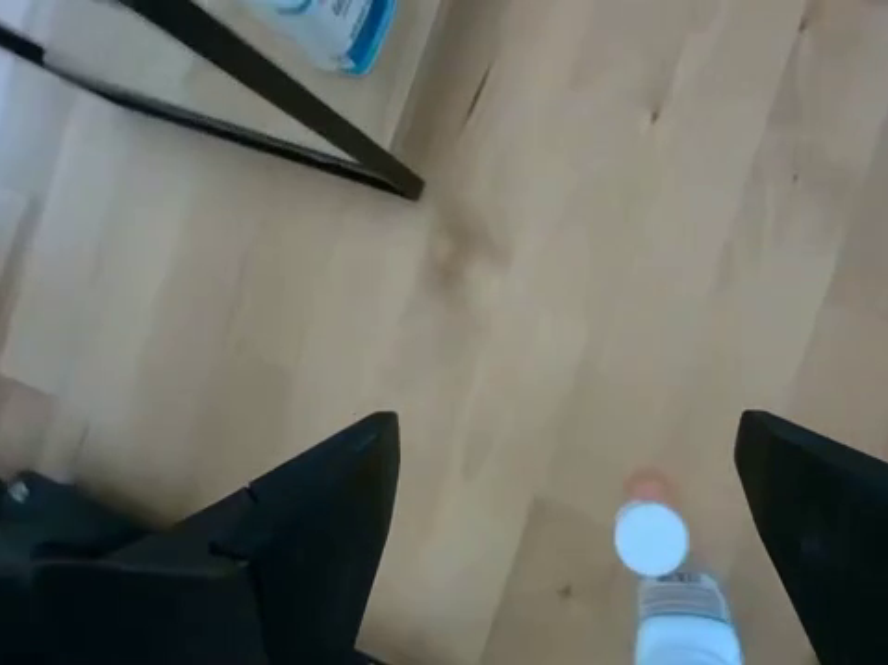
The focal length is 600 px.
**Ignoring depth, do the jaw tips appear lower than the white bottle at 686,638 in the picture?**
No.

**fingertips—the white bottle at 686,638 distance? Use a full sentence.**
The separation between the fingertips and the white bottle at 686,638 measures 145 millimeters.

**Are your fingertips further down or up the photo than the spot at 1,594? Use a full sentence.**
In the photo, the fingertips appear further up.

